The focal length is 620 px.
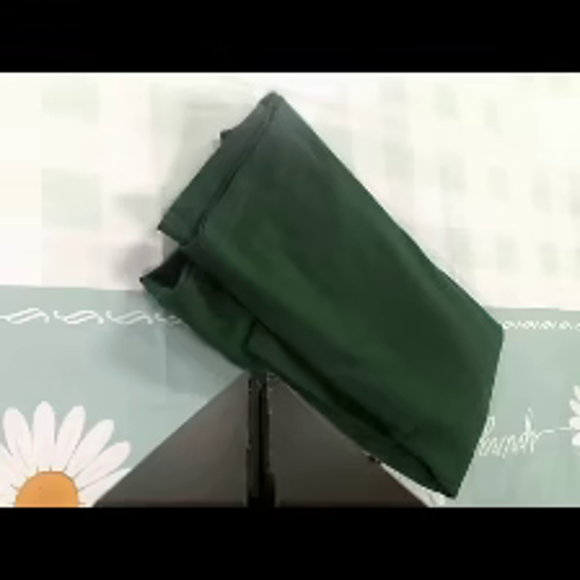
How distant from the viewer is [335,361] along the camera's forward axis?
475 millimetres

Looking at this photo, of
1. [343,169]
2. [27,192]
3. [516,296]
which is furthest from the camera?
[516,296]

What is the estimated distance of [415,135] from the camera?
24.25 inches

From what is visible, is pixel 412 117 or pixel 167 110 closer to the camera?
pixel 167 110

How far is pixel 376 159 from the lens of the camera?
0.579 metres

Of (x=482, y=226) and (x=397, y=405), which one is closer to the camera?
(x=397, y=405)

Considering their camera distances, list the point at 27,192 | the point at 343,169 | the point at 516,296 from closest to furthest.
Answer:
the point at 27,192, the point at 343,169, the point at 516,296

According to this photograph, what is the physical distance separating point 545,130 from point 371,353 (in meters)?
0.439

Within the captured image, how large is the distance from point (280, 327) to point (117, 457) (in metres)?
0.145

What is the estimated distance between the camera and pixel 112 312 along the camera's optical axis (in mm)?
416

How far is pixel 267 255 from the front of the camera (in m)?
0.445

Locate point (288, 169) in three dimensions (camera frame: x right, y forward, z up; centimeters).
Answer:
(1.4, 46.4, 9.8)

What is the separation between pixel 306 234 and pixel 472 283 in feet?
0.800

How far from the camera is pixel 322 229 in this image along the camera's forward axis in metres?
0.475

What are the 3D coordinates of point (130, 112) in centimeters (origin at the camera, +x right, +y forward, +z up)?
(-9.9, 44.4, 13.4)

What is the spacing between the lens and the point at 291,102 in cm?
53.0

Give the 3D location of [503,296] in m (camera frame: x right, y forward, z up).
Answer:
(0.247, 0.658, 0.004)

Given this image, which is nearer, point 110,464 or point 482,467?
point 110,464

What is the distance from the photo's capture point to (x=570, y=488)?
2.198 ft

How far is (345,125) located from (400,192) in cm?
8.3

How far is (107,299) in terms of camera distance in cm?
41.6

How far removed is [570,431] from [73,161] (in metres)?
0.587

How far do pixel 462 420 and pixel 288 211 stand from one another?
243 millimetres
